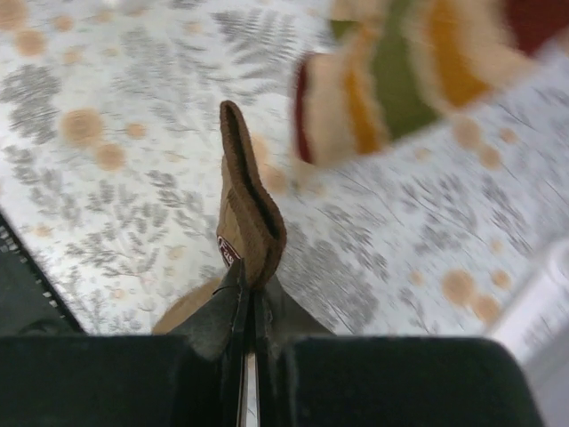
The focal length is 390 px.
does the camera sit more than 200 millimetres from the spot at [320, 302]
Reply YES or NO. YES
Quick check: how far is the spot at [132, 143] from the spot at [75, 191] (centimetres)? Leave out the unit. 7.5
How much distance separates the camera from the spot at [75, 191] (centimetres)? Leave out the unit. 37.3
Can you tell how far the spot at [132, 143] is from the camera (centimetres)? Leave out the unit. 39.0
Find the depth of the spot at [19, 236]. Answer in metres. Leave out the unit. 0.357
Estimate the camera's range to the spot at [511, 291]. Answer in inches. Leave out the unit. 18.0
